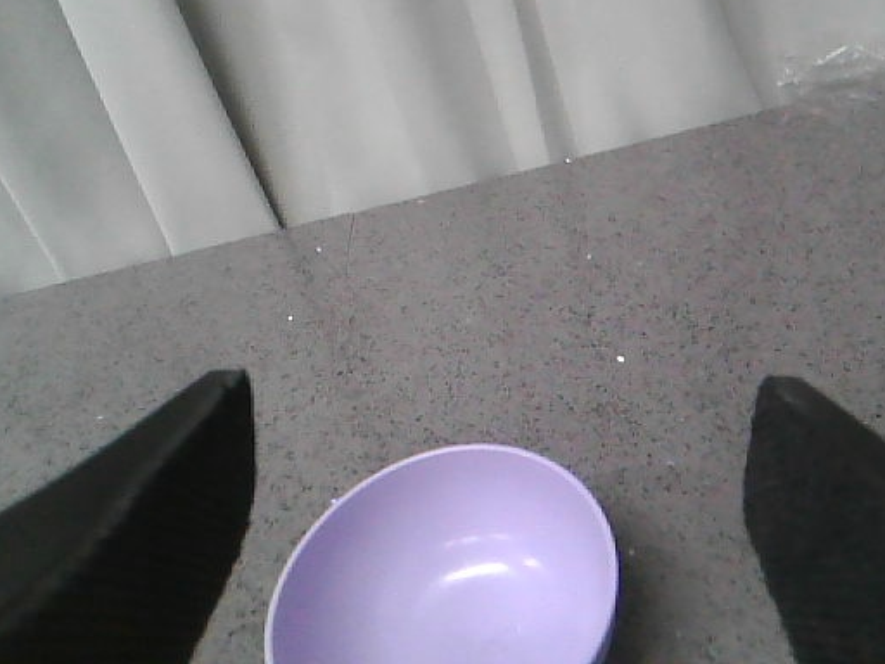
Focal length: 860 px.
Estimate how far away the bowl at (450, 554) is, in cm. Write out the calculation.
Actual size ≈ 13.1 cm
Endpoints: (292, 554), (616, 554)
Size in the image = 616 − 292 = 324 px
Distance = focal length × actual size / size in the image = 860 × 13.1 / 324 = 34.8 cm
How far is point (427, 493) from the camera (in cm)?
37.7
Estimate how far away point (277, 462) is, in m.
0.484
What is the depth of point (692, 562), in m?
0.371
